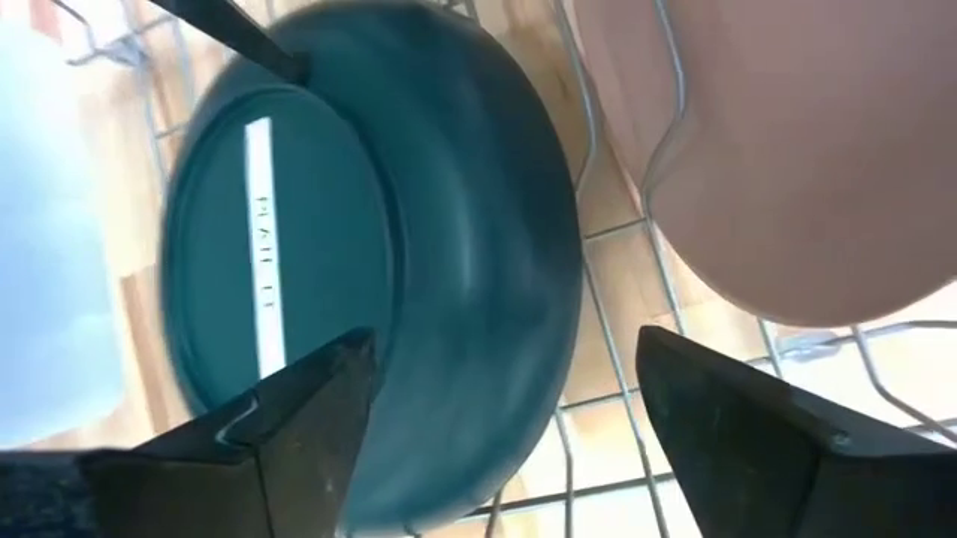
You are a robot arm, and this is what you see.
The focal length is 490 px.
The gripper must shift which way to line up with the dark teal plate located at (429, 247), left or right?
left
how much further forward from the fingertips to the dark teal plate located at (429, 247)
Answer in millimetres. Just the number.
25
